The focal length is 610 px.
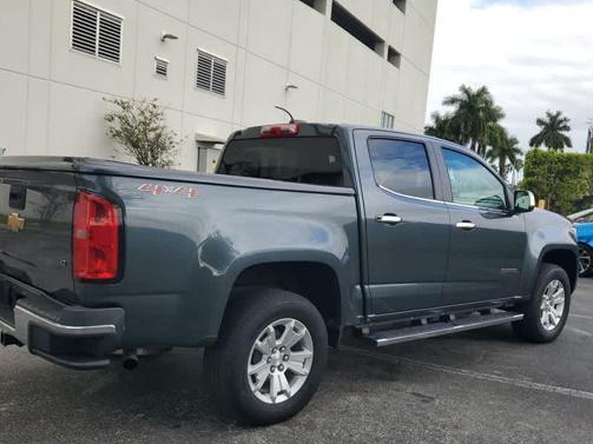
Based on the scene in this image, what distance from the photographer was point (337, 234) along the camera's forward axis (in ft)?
12.9

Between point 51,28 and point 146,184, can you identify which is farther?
point 51,28

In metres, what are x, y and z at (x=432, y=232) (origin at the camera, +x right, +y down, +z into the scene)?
(1.03, 0.08, 4.60)

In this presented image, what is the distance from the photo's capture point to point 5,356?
4.70 meters

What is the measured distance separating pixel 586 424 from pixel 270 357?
7.11 feet

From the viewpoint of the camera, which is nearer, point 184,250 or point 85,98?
point 184,250

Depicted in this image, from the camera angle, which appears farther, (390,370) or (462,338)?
(462,338)

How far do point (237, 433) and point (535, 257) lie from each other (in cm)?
361

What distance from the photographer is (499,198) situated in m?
5.52

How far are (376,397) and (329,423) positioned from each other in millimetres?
647

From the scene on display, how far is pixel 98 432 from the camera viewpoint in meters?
3.42

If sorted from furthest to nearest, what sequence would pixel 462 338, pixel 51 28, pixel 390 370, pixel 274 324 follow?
pixel 51 28, pixel 462 338, pixel 390 370, pixel 274 324

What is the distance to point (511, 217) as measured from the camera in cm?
553

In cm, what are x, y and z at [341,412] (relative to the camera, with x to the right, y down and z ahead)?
(29, 126, 395)

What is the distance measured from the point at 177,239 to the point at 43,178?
2.72ft

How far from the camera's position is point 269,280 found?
3958mm

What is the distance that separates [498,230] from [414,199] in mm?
1210

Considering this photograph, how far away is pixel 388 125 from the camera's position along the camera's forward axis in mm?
36486

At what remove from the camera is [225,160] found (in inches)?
203

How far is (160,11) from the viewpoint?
19203 mm

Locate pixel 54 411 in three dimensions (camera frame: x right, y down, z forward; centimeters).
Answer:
(-149, 117, 369)

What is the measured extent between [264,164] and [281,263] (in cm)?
129

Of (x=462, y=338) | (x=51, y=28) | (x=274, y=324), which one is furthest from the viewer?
(x=51, y=28)
